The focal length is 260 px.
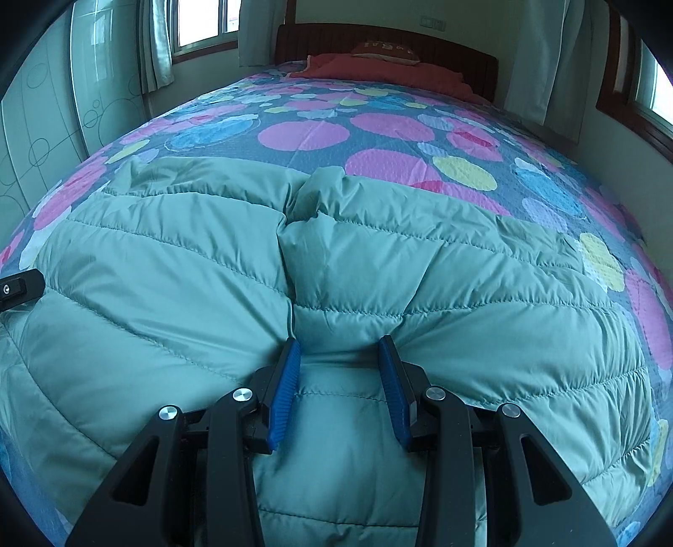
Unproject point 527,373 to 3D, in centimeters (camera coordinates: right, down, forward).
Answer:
(8.5, 4.2, 9.0)

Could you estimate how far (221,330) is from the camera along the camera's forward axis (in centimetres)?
10.2

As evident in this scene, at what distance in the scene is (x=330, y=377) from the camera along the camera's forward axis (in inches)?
4.31

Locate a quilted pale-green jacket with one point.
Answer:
[168, 269]

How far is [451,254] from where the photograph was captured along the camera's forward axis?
136 mm

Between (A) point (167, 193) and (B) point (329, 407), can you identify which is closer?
(B) point (329, 407)

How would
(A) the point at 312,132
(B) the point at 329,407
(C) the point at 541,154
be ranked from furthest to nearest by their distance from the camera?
(C) the point at 541,154, (A) the point at 312,132, (B) the point at 329,407

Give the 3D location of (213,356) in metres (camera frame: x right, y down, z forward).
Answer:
(-0.054, 0.031, 0.096)

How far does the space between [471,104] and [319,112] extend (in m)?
0.930

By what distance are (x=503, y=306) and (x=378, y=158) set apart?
24.4cm

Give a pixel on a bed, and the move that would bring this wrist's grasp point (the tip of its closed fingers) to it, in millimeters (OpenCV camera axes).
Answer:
(379, 126), offset (64, -302, 251)

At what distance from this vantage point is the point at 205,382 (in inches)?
3.49

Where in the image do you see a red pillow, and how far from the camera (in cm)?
[379,70], 93.4 cm

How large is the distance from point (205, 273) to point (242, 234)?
0.095 feet

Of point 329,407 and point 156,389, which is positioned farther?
point 329,407

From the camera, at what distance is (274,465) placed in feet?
0.248

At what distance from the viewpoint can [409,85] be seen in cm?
93.4

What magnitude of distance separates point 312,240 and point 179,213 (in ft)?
0.255

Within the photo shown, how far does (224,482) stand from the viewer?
4.0 centimetres

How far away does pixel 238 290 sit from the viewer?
0.112 m
